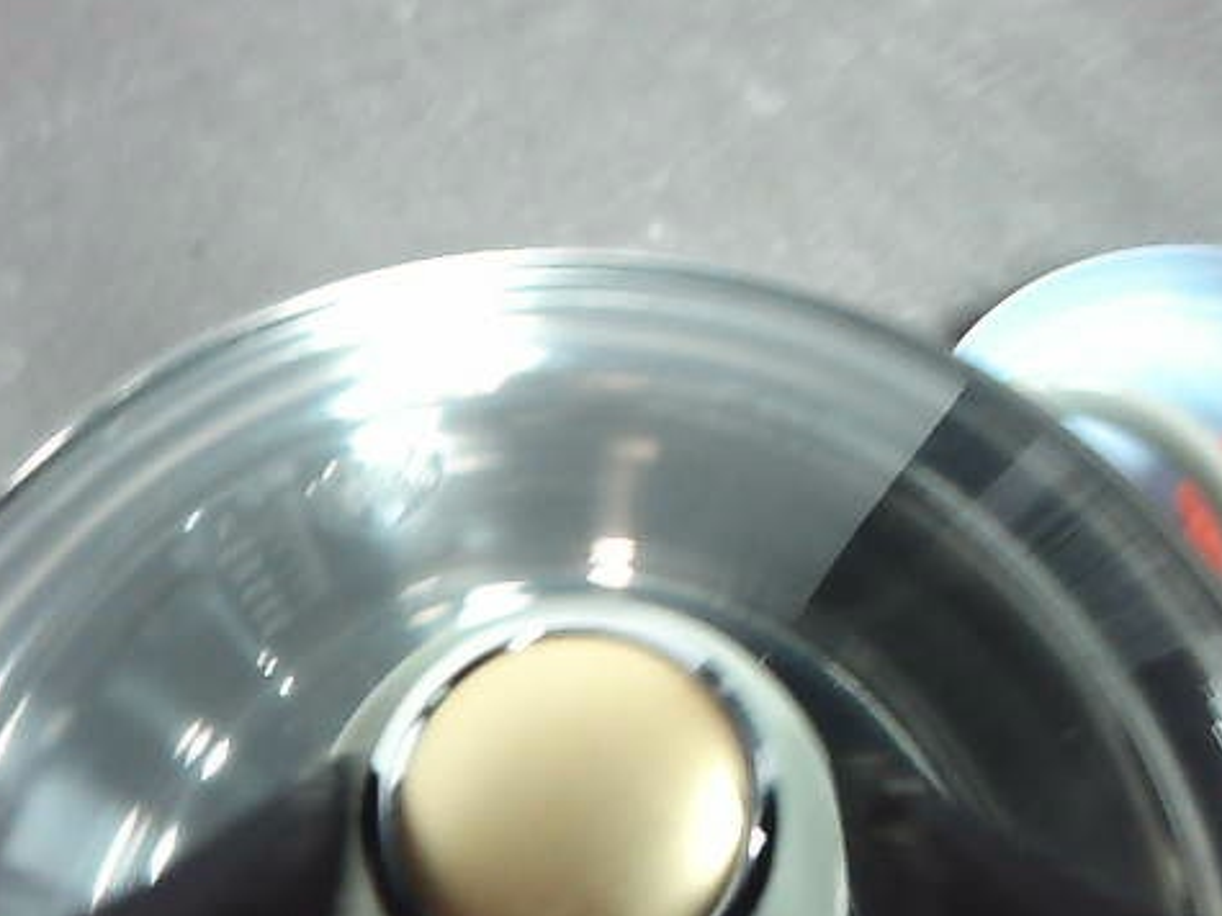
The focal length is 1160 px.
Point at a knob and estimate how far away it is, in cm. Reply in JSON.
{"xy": [572, 814], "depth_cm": 12.4}
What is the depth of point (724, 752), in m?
0.129
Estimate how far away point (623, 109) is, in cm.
42.6
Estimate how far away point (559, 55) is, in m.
0.437
